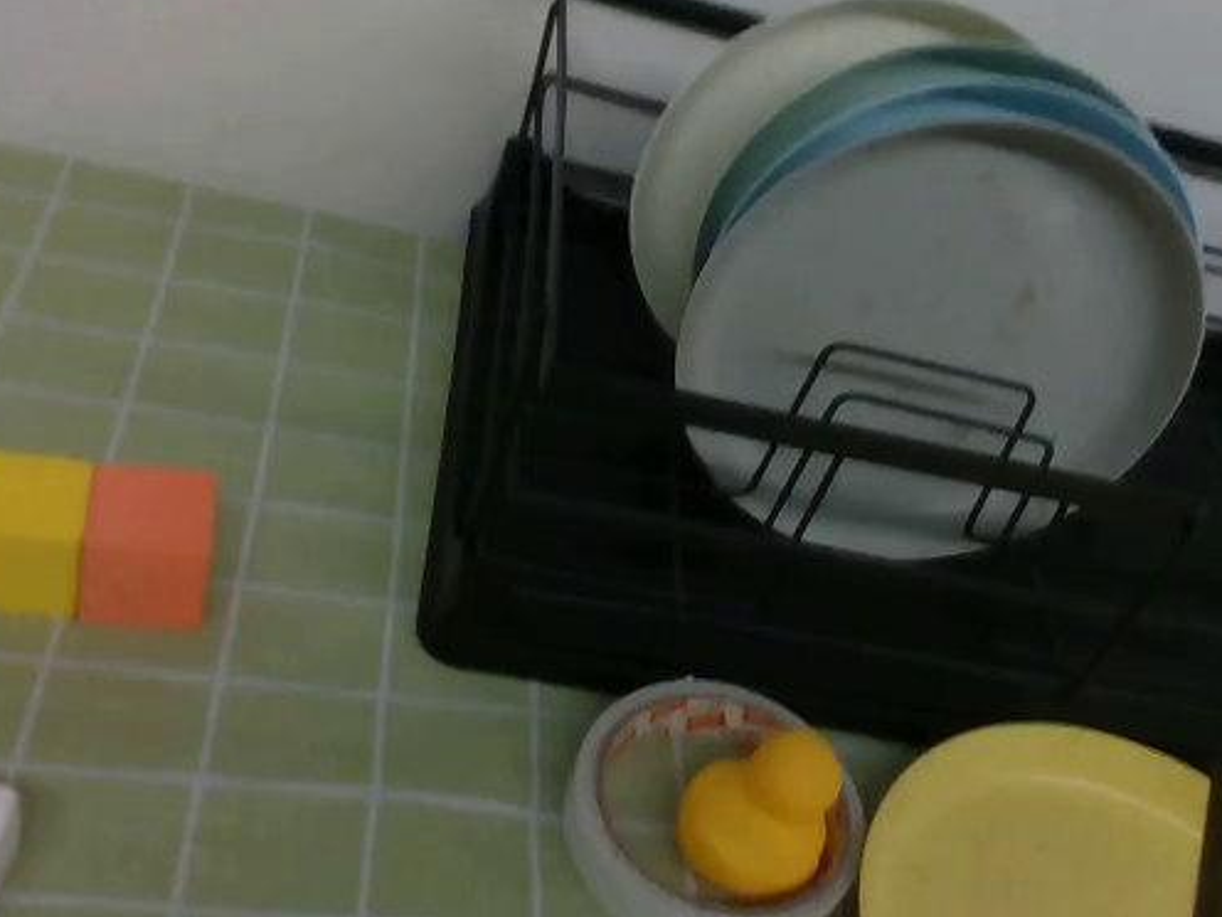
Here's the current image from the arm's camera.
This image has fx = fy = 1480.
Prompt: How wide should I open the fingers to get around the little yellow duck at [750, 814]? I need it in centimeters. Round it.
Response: 5

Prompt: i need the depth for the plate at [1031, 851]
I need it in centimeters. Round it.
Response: 52

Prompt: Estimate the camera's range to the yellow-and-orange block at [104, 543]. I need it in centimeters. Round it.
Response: 46

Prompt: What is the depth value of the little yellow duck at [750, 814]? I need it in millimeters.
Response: 465

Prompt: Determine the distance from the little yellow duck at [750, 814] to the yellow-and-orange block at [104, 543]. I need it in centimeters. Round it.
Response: 21

